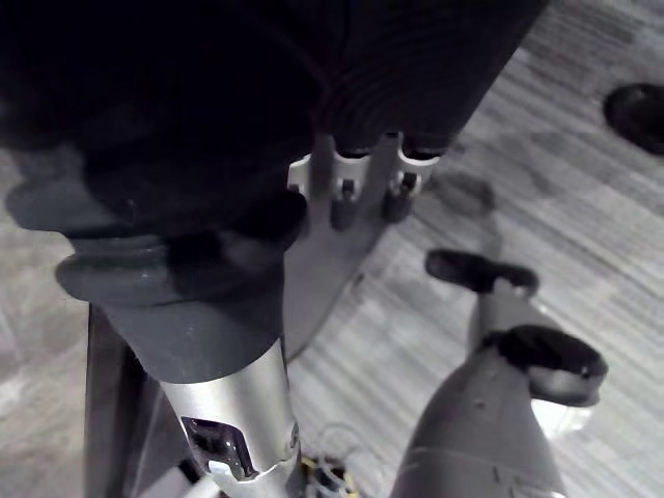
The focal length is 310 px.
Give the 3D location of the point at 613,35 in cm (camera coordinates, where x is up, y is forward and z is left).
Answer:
(28.4, 37.7, -36.6)

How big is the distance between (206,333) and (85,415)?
0.101 m

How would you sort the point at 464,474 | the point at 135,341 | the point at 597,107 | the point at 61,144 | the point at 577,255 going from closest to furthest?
the point at 61,144
the point at 135,341
the point at 464,474
the point at 597,107
the point at 577,255

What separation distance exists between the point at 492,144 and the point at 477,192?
75 mm

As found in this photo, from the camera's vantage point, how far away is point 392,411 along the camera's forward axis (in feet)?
2.537

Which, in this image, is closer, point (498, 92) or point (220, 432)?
point (220, 432)

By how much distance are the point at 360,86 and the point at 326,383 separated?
0.877 metres

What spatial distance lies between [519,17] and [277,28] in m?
0.063

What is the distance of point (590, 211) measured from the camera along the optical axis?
0.451 metres

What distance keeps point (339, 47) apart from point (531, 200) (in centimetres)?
54.0

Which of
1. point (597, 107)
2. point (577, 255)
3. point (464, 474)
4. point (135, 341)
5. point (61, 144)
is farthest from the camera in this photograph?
point (577, 255)

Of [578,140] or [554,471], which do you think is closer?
[554,471]

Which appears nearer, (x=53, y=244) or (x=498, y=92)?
(x=53, y=244)

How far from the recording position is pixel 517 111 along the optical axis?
1.496 ft

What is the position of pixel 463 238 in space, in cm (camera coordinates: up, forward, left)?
(4.1, 55.4, -24.9)

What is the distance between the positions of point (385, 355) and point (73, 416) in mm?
678

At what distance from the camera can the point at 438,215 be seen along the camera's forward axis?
0.563 metres

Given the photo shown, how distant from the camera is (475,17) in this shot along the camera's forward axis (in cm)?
6.1

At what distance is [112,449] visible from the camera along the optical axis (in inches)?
6.13

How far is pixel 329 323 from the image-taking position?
2.565ft

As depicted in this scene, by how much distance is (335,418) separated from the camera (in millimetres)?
891

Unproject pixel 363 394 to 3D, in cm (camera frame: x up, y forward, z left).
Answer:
(-34.7, 80.4, -10.3)

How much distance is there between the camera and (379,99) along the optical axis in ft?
0.248
